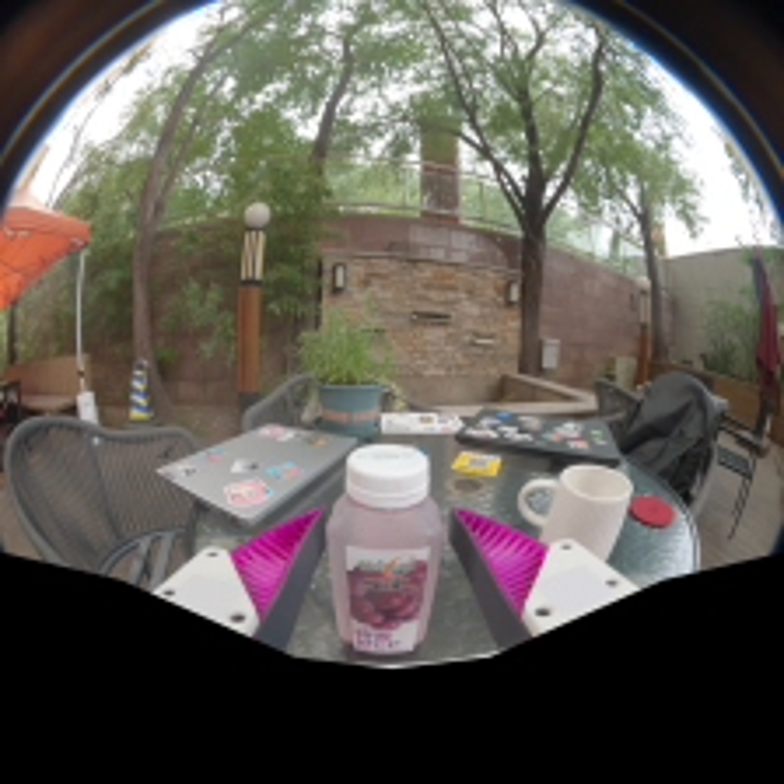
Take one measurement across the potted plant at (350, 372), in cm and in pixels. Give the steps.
Real size ≈ 16.8 cm
Endpoints: (309, 372), (386, 372)
Apparent size = 386 - 309 = 77 px
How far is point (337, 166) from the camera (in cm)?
286.8
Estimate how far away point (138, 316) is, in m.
2.21
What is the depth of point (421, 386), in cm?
362.6
